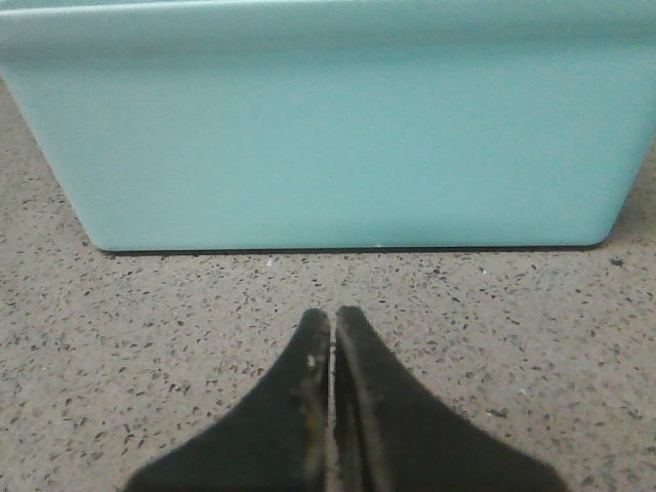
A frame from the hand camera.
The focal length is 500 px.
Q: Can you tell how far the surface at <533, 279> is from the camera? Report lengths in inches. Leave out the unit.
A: 7.9
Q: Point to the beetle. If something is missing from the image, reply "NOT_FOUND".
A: NOT_FOUND
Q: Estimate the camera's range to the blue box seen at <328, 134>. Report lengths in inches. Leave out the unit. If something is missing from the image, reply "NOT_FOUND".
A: 7.0
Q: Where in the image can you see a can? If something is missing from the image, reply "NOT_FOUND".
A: NOT_FOUND
